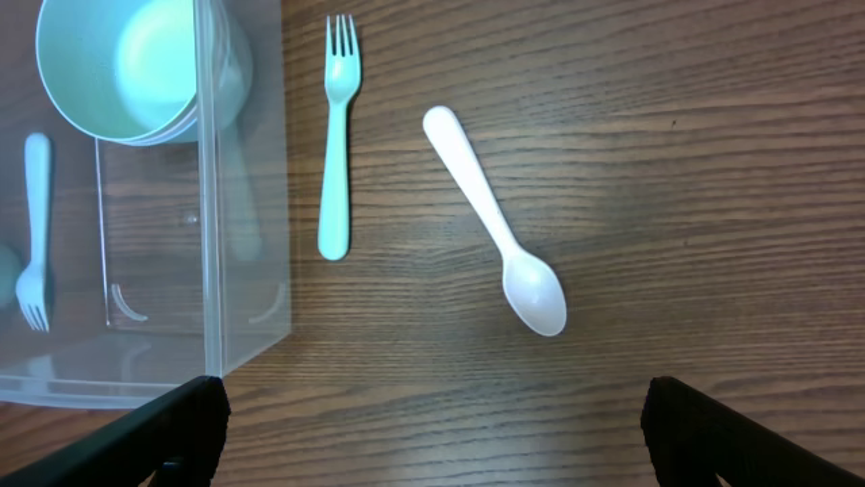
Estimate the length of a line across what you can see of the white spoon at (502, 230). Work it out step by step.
Real span ≈ 15.8 cm
Edge pixels: (441, 107), (555, 334)
Span in the image = √((555 - 441)² + (334 - 107)²) = 254 px
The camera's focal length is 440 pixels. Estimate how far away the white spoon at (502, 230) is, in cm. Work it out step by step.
Distance from the camera = focal length × real span / span in the image = 440 × 15.8 / 254 = 27.4 cm
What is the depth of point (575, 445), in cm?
27.6
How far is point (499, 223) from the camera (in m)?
0.273
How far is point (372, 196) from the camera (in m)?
0.297
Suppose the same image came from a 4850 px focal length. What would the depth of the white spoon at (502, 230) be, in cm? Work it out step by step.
Distance from the camera = focal length × real span / span in the image = 4850 × 15.8 / 254 = 301.7 cm
